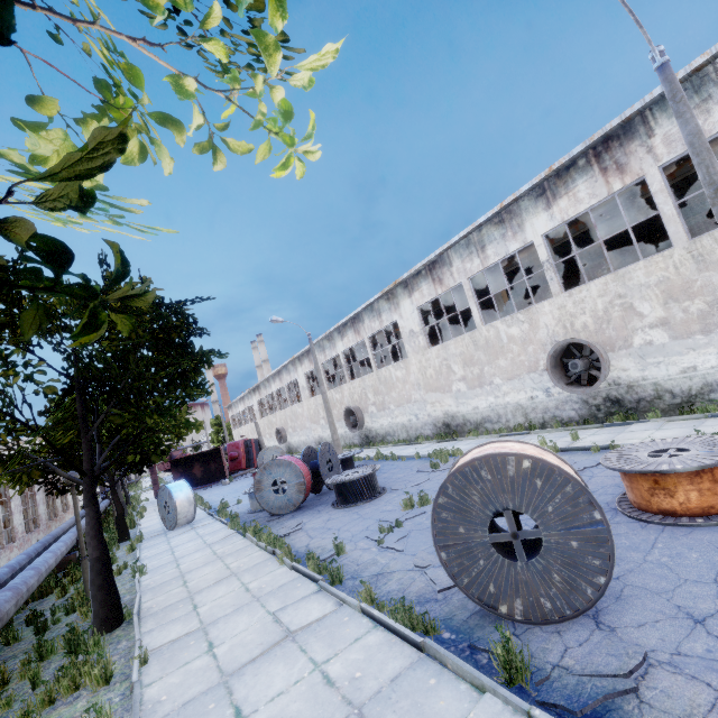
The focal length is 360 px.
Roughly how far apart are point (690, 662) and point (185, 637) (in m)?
7.20

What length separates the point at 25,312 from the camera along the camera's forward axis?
1.17 meters

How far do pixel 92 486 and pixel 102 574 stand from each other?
1872 millimetres

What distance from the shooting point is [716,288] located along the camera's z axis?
10.9 m

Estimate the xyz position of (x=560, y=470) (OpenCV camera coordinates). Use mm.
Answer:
(2402, 1331, 4281)

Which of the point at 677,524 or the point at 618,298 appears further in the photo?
the point at 618,298

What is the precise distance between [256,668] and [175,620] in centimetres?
314

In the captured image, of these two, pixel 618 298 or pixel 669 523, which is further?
pixel 618 298

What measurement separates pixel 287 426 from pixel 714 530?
40.2m

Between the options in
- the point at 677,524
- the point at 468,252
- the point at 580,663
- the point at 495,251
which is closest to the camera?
the point at 580,663

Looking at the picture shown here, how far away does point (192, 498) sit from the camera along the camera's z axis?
16.6 meters

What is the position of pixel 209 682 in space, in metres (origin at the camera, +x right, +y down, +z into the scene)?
(-2.07, 4.48, 4.97)

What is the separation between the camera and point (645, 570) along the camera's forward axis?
481 centimetres

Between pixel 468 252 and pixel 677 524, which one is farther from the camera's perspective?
pixel 468 252

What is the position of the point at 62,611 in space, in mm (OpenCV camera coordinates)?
(-7439, 6342, 9000)

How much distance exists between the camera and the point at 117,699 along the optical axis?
516 centimetres

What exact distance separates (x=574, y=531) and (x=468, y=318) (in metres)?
38.8

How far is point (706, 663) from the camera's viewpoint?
3.30 meters

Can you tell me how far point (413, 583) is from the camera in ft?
20.0

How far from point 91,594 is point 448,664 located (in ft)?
25.0

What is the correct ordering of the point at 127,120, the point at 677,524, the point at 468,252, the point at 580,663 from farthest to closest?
the point at 468,252, the point at 677,524, the point at 580,663, the point at 127,120

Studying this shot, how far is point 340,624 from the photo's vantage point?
5496 mm

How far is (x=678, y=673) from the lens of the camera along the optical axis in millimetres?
3279
